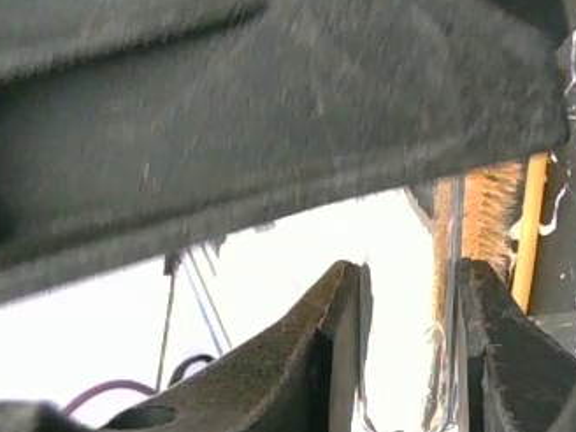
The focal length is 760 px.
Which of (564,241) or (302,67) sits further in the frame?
(564,241)

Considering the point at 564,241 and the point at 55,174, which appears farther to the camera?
the point at 564,241

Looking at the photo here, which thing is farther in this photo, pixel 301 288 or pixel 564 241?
pixel 301 288

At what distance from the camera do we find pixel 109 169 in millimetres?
94

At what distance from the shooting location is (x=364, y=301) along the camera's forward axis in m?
0.135

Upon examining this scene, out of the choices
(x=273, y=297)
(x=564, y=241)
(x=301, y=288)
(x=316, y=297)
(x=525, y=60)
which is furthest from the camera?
(x=273, y=297)

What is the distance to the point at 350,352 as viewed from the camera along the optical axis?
11.1cm

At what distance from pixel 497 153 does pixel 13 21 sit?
0.182 feet

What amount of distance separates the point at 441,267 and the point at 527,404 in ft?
0.183

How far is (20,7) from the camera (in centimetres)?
9.0

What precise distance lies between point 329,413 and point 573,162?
0.733 ft

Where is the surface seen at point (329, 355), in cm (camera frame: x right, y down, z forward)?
(0.6, 1.7, 9.7)

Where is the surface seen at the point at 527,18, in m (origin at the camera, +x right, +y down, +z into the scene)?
(0.046, -0.038, 0.140)

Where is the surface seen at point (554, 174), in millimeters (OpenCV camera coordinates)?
(107, -16, 294)

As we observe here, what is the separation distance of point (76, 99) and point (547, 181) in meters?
0.244

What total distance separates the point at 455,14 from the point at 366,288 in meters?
0.068

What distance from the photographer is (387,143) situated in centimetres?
8.4

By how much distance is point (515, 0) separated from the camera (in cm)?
14.0

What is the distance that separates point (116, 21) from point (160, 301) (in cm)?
79.3

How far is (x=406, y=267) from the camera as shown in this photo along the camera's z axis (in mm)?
129

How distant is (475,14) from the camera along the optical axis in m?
0.077

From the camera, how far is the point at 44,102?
0.093 meters

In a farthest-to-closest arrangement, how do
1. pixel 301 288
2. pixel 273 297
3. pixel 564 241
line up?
1. pixel 273 297
2. pixel 301 288
3. pixel 564 241
